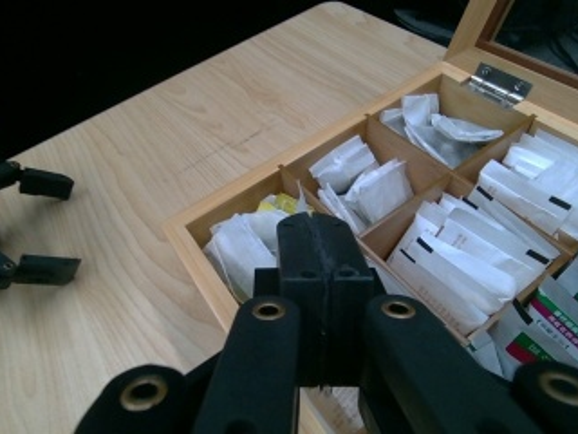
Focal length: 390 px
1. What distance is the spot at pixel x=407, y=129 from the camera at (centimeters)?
~25.6 cm
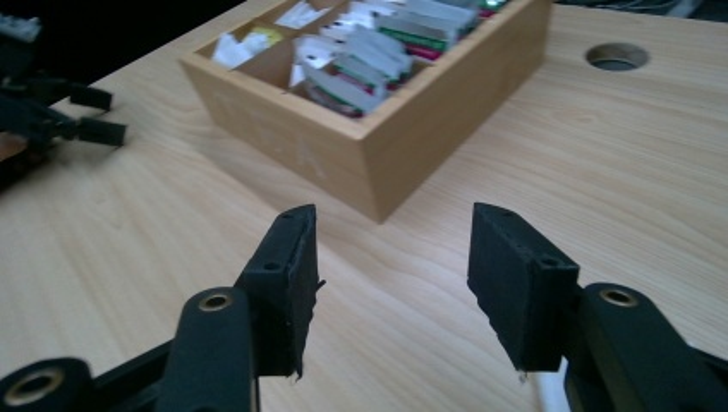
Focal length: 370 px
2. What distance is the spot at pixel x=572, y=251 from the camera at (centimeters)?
~21.6 cm
